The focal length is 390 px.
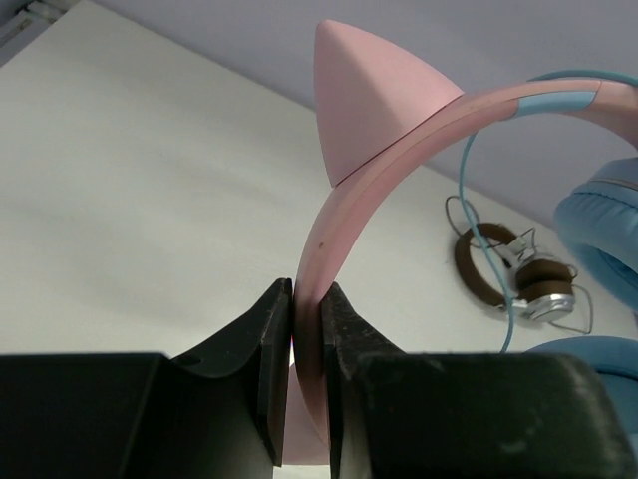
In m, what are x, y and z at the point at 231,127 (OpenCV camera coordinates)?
(-0.129, -0.168, 0.557)

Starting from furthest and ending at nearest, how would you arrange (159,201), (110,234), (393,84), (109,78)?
(109,78)
(159,201)
(110,234)
(393,84)

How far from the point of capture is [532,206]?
74.9 centimetres

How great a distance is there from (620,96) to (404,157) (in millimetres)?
68

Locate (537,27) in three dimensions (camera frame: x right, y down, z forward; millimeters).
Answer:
(282, -284, 503)

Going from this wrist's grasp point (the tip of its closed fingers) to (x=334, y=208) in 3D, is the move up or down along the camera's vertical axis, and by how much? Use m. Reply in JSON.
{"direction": "up", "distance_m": 0.027}

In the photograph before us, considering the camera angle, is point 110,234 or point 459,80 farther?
point 459,80

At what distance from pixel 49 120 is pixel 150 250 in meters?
0.20

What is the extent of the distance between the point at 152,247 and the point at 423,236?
1.292ft

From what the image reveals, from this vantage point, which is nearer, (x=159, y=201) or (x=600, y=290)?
(x=159, y=201)

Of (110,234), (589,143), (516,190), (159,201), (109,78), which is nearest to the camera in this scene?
(110,234)

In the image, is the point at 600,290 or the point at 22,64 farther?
the point at 600,290

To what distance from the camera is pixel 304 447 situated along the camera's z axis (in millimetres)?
150

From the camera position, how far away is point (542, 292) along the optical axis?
1.911 feet

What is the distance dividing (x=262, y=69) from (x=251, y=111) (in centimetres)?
7.6

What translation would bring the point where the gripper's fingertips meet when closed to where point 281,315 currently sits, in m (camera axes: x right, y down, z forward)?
(-0.005, 0.004, -0.040)

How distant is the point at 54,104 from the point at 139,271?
0.24 m

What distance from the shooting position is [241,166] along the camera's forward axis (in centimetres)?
52.9

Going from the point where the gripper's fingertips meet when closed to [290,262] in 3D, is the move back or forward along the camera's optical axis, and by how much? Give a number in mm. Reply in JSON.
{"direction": "forward", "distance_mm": 339}

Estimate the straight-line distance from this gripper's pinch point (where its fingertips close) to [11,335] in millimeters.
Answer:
327

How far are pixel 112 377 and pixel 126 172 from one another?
0.48m

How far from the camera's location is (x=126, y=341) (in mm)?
368

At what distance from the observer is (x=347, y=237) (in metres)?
0.12

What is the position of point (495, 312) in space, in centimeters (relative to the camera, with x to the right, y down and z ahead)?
(26.8, 10.4, 59.8)

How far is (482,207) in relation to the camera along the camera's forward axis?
2.361ft

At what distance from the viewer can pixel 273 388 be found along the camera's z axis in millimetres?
90

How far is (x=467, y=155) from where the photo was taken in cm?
66.3
